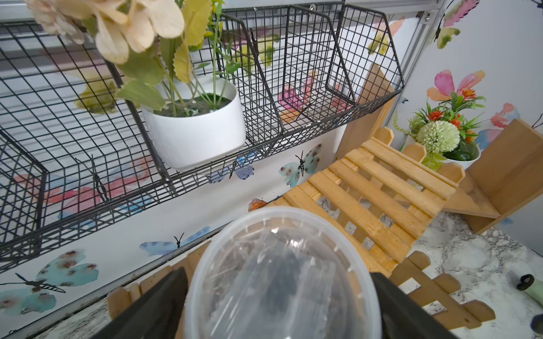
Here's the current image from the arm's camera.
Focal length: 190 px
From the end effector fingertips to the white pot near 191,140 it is 12.2 cm.
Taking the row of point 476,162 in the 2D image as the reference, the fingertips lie below it.
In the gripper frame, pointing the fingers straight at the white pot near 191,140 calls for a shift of 7.0 cm left and 3.8 cm up.
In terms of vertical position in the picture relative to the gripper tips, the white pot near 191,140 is further up.
